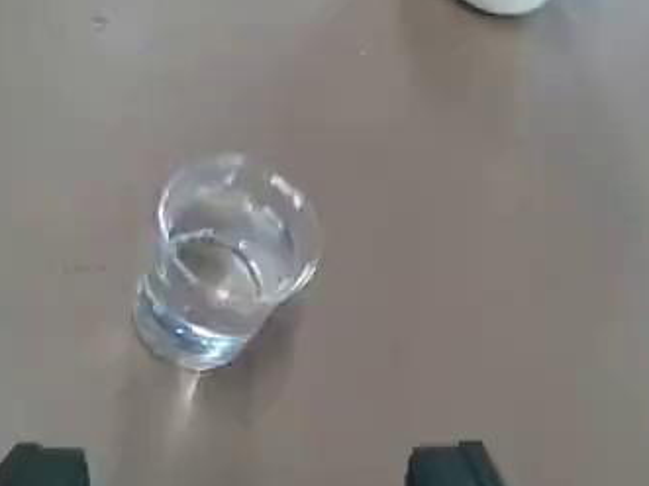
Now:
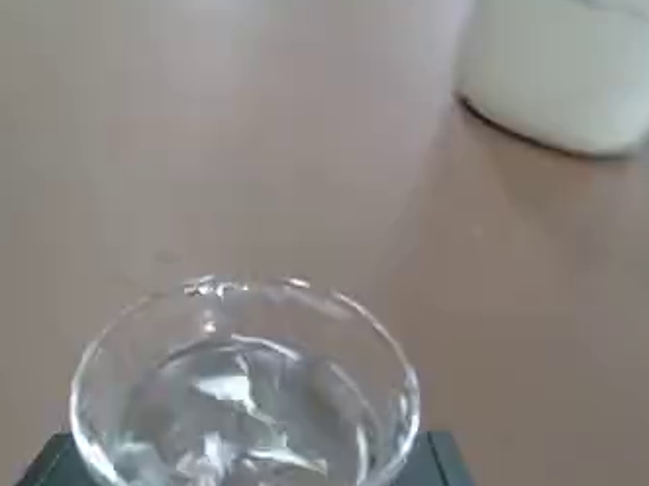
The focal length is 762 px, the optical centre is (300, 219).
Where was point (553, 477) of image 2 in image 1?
[348, 248]
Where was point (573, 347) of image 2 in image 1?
[402, 164]
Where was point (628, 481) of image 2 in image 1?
[401, 262]
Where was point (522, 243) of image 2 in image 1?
[396, 76]
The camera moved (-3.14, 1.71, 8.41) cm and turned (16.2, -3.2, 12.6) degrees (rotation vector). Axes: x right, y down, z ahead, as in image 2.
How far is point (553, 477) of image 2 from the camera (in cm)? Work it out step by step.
Match in image 1: (348, 248)
Lens distortion: small
Corrected for the turn = (348, 248) rotated by (-16.2, 3.2, -12.6) degrees = (424, 454)
Parallax in x = 424 − 553 = -129 px
Pixels from centre = 424 − 300 = 124 px
Depth = (focal length × move right − pixels from centre × move ahead) ÷ parallax = (762 × (-3.14) − 124 × 8.41) ÷ (-129) = (-2392.68 − 1042.84) ÷ (-129) = -3435.52 ÷ (-129) = 26.6 cm
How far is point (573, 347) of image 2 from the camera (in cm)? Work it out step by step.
Match in image 1: (402, 164)
Lens distortion: small
Corrected for the turn = (402, 164) rotated by (-16.2, 3.2, -12.6) degrees = (457, 354)
Parallax in x = 457 − 573 = -116 px
Pixels from centre = 457 − 300 = 157 px
Depth = (focal length × move right − pixels from centre × move ahead) ÷ parallax = (762 × (-3.14) − 157 × 8.41) ÷ (-116) = (-2392.68 − 1320.37) ÷ (-116) = -3713.05 ÷ (-116) = 32.0 cm
